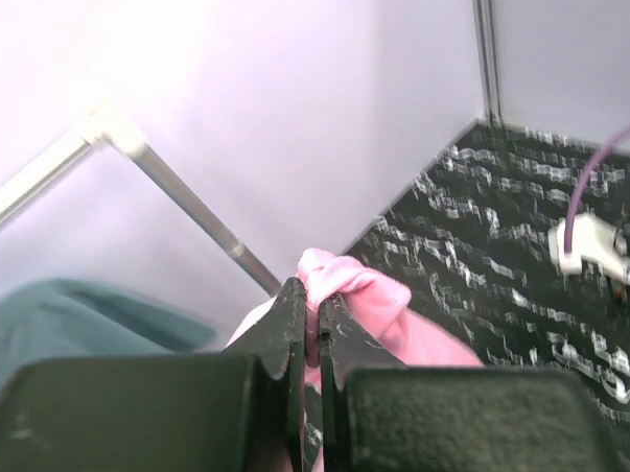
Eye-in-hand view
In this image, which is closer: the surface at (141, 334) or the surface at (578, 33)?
The surface at (141, 334) is closer to the camera.
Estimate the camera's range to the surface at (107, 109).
The depth is 0.323 m.
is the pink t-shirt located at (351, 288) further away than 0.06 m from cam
yes
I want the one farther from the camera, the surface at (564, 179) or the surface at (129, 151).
The more distant is the surface at (564, 179).
